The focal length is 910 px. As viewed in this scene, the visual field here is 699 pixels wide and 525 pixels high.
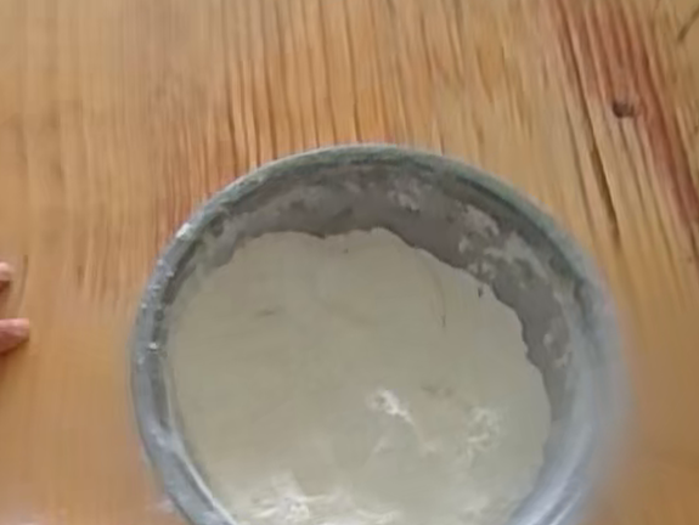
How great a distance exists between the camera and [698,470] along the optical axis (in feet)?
1.549

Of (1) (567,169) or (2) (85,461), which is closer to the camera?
(2) (85,461)

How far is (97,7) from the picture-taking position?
0.562m

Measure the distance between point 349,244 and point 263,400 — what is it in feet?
0.332

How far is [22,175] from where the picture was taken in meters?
0.530

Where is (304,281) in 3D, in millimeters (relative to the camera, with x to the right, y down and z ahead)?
(-24, 10, 475)

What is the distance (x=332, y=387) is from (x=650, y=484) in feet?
0.547

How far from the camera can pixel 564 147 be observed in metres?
0.562

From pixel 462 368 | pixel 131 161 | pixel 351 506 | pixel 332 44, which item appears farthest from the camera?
pixel 332 44

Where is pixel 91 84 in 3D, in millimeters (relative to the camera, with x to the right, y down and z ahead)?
(-159, -110, 550)

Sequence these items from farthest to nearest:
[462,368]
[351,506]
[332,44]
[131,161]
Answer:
1. [332,44]
2. [131,161]
3. [462,368]
4. [351,506]

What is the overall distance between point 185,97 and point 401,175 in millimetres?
162

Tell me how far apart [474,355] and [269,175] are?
14.1cm

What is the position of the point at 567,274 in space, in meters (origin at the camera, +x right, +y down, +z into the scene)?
(0.103, 0.006, 0.442)

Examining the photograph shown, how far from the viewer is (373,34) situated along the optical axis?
59.3cm

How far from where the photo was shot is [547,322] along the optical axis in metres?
0.462

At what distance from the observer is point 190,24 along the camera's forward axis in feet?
1.824

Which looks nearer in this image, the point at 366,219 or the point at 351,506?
the point at 351,506

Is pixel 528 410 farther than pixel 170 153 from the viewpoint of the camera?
No

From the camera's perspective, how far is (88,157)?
0.530 meters

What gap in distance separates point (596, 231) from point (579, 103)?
0.085 meters

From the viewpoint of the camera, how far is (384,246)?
0.493 m

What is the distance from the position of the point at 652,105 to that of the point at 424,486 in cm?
29.2
